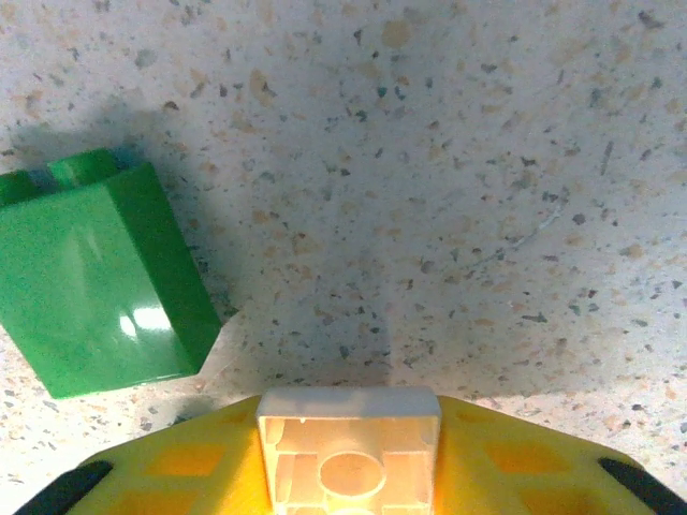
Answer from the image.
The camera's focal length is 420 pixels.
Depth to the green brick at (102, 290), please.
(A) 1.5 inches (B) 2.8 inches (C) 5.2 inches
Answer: (B) 2.8 inches
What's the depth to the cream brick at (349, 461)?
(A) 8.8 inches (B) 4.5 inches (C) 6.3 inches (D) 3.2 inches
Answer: (D) 3.2 inches
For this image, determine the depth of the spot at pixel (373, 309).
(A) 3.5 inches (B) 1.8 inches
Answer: (A) 3.5 inches
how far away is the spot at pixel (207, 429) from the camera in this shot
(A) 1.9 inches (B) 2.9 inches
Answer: (B) 2.9 inches
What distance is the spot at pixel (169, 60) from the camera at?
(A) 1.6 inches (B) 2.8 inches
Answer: (B) 2.8 inches
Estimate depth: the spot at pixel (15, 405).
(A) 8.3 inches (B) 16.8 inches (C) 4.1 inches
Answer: (C) 4.1 inches
